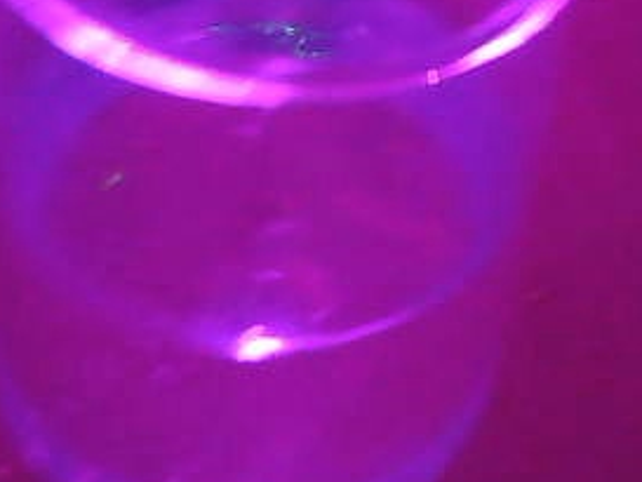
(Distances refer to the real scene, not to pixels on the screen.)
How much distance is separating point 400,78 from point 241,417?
138 mm

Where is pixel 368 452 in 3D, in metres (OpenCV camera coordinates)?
(0.013, 0.059, 0.301)

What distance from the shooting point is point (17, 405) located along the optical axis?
302 millimetres

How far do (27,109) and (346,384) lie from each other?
0.471 feet

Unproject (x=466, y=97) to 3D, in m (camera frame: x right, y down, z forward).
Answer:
(0.052, -0.051, 0.374)

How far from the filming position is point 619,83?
0.39 m

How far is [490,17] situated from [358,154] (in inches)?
3.42

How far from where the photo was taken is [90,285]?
0.32m

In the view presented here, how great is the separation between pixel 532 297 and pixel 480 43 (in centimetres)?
10.6

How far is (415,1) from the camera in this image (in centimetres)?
40.0

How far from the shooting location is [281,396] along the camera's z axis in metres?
0.31

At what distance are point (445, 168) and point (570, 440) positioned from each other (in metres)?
0.10

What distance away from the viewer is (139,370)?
308 millimetres

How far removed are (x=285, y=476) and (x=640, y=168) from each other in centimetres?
16.4

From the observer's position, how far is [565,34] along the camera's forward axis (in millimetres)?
398

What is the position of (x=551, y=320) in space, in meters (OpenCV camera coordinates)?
(0.071, 0.024, 0.330)

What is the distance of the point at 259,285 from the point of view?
12.81 inches

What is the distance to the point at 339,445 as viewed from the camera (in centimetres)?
30.2
